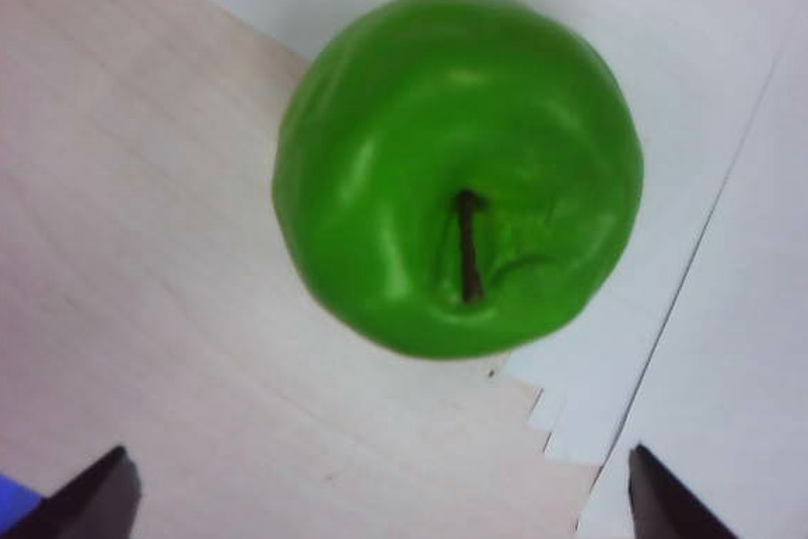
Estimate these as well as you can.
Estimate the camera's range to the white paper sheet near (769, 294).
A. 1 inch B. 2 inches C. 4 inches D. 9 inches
D.
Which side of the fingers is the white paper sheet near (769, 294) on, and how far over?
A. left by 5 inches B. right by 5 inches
B.
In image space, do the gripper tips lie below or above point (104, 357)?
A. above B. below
B.
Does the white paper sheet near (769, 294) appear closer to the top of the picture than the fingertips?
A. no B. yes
B.
